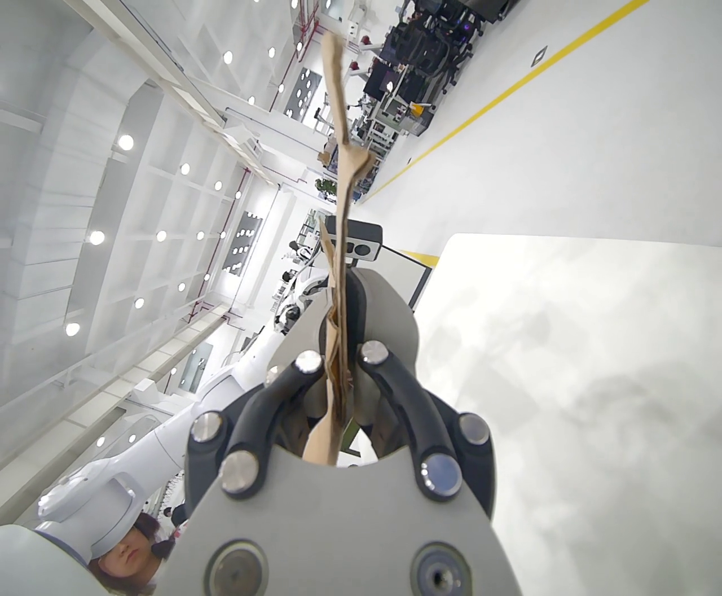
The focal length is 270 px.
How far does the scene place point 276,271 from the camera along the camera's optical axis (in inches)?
246.01

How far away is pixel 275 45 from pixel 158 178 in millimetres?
4232

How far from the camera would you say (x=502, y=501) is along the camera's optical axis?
0.285m

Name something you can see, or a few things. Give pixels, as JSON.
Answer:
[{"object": "carton", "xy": [339, 256]}]

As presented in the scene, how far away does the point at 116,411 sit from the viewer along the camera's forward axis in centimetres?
407.0

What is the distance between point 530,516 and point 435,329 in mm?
325

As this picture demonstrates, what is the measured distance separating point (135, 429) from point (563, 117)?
644.5 cm

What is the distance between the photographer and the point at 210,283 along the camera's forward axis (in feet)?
20.749

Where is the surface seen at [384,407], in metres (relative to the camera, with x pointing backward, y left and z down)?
(-0.077, -0.009, 0.037)

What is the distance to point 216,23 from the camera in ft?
13.858

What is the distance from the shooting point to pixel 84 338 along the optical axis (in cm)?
385.5

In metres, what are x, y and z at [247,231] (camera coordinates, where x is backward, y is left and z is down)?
(-6.320, 2.550, -1.166)

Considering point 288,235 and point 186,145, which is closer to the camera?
point 186,145

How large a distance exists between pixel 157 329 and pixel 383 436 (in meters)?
6.574

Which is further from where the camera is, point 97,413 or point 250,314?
point 250,314

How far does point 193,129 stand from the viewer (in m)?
4.518

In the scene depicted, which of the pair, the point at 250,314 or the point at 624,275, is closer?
the point at 624,275

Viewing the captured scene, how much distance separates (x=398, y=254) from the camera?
1699mm
